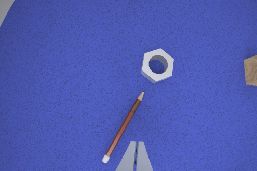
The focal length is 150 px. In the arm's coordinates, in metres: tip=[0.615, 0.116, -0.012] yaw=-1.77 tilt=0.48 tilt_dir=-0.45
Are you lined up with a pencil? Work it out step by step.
Pencil: pixel (123, 128)
Going straight down, the gripper lands at: (135, 133)
Offset right in the picture: about -0.015 m
Offset up in the picture: about 0.008 m
Picture right, in the arm's axes = (cos(yaw), sin(yaw)) = (cos(-1.77), sin(-1.77)) = (-0.198, -0.980)
Picture up, in the arm's axes = (-sin(yaw), cos(yaw)) = (0.980, -0.198)
Move = offset right * picture right + offset up * picture up = -0.015 * (-0.198, -0.980) + 0.008 * (0.980, -0.198) = (0.011, 0.013) m
New position = tip + move = (0.615, 0.116) + (0.011, 0.013) = (0.626, 0.129) m
Distance to move = sqrt(0.011^2 + 0.013^2) = 0.017 m
Lined up (within 0.02 m)? 0.017 < 0.02, so yes
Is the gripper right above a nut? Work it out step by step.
Nut: pixel (163, 59)
Going straight down, the gripper lands at: (135, 133)
Offset right in the picture: about 0.035 m
Offset up in the picture: about 0.100 m
Picture right, in the arm's axes = (cos(yaw), sin(yaw)) = (cos(-1.77), sin(-1.77)) = (-0.198, -0.980)
Picture up, in the arm's axes = (-sin(yaw), cos(yaw)) = (0.980, -0.198)
Move = offset right * picture right + offset up * picture up = 0.035 * (-0.198, -0.980) + 0.100 * (0.980, -0.198) = (0.091, -0.054) m
New position = tip + move = (0.615, 0.116) + (0.091, -0.054) = (0.706, 0.062) m
Distance to move = sqrt(0.091^2 + (-0.054)^2) = 0.106 m
Lined up (within 0.02 m)? 0.106 >= 0.02, so no
